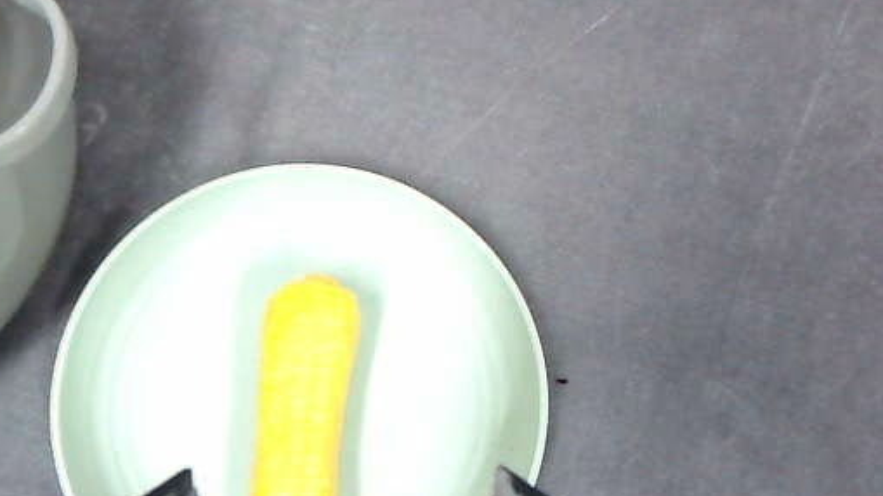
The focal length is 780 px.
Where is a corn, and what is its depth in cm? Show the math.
Position in the image: (311, 321)
Edges: (256, 446), (337, 452)
Size in pixels = √((337 − 256)² + (452 − 446)²) = 81 px
Real size ≈ 3.1 cm
Depth = focal length × real size ÷ size in pixels = 780 × 3.1 ÷ 81 = 29.9 cm
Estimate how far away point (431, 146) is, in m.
0.37
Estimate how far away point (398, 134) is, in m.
0.37
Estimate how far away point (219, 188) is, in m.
0.33
